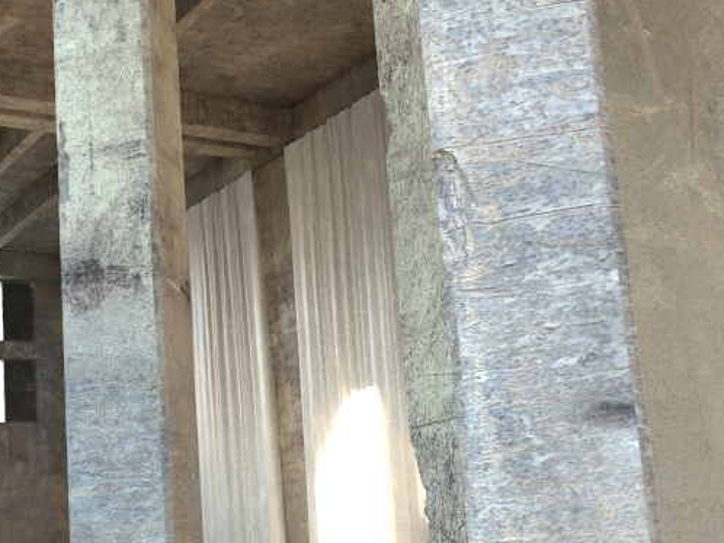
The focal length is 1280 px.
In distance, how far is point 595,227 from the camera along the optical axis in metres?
2.31

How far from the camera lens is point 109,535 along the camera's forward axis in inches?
145

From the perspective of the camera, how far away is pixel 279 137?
2066 centimetres

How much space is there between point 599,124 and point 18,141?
18650 mm

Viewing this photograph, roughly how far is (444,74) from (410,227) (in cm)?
133

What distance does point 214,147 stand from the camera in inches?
819

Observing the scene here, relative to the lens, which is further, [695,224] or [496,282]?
[695,224]

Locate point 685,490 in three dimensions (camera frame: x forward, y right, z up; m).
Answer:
(3.35, 0.84, -0.57)

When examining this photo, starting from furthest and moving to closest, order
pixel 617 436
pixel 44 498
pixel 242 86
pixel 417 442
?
1. pixel 44 498
2. pixel 242 86
3. pixel 417 442
4. pixel 617 436

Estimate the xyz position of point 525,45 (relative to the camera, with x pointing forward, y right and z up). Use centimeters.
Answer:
(241, 30, 42)

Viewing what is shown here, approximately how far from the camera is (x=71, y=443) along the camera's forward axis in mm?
3776

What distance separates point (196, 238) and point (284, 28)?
19.7ft

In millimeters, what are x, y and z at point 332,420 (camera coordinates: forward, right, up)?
(18912, -447, -2221)

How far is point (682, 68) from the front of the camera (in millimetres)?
3764

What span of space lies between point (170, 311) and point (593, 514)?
2.01 meters

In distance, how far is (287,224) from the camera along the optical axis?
2078 centimetres

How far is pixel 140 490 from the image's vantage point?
3704 millimetres

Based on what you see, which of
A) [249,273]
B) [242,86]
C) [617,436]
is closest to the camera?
[617,436]

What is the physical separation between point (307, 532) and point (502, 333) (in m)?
17.7

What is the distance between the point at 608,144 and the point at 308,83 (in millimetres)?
17887

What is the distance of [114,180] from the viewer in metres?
3.95

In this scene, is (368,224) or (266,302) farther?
(266,302)

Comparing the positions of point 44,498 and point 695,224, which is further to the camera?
point 44,498
